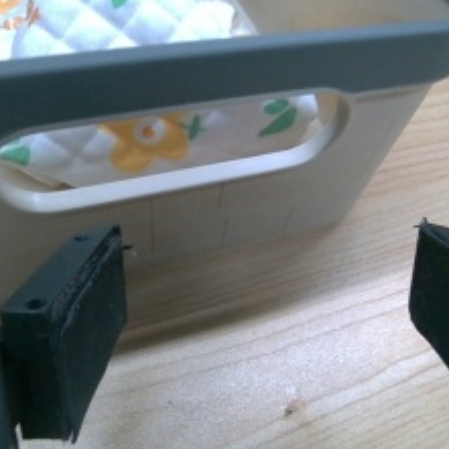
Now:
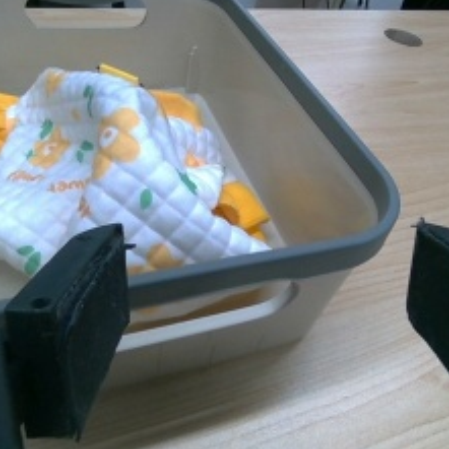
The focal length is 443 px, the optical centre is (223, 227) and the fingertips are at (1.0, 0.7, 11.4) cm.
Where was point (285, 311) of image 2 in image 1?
[325, 162]
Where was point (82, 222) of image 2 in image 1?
[28, 33]
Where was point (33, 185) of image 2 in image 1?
out of view
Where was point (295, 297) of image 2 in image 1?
[342, 132]
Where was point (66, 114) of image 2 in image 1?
out of view
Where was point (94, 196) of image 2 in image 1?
out of view
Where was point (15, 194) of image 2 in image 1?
out of view
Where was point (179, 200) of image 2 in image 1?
out of view
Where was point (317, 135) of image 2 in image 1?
out of view
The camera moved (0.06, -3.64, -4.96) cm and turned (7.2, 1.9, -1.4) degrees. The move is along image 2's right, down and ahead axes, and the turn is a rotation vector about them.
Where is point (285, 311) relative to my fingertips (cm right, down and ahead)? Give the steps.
Match in image 1: (325, 162)
Lens distortion: small
With the camera's turn undone = (325, 162) rotated by (-7.2, -1.9, 1.4) degrees = (310, 221)
Parallax in y = 221 - 311 = -90 px
Pixels from centre = 221 - 227 = -6 px
Depth = (focal length × move down - pixels from centre × move ahead) / parallax = (443 × (-3.64) - (-6) × (-4.96)) / (-90) = (-1612.52 - 29.76) / (-90) = -1642.28 / (-90) = 18.2 cm
Right of the camera = (x - centre x) × depth / focal length = (285 - 223) × 18.2 / 443 = 2.5 cm
Down from the camera = (y - centre y) × depth / focal length = (311 - 227) × 18.2 / 443 = 3.5 cm
Offset = (right, down, depth) - fingertips = (2.5, 3.5, 18.2) - (1.0, 0.7, 11.4) = (1.5, 2.8, 6.8) cm
Between the fingers? no
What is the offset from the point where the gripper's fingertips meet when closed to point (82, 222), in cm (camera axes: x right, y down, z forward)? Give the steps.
Match in image 1: (28, 33)
Lens distortion: small
With the camera's turn undone = (28, 33) rotated by (-7.2, -1.9, 1.4) degrees = (24, 89)
Parallax in y = 89 - 222 = -133 px
Pixels from centre = 89 - 227 = -138 px
Depth = (focal length × move down - pixels from centre × move ahead) / parallax = (443 × (-3.64) - (-138) × (-4.96)) / (-133) = (-1612.52 - 684.48) / (-133) = -2297 / (-133) = 17.3 cm
Right of the camera = (x - centre x) × depth / focal length = (82 - 223) × 17.3 / 443 = -5.5 cm
Down from the camera = (y - centre y) × depth / focal length = (222 - 227) × 17.3 / 443 = -0.2 cm
Offset = (right, down, depth) - fingertips = (-5.5, -0.2, 17.3) - (1.0, 0.7, 11.4) = (-6.5, -0.9, 5.9) cm
Between the fingers? no
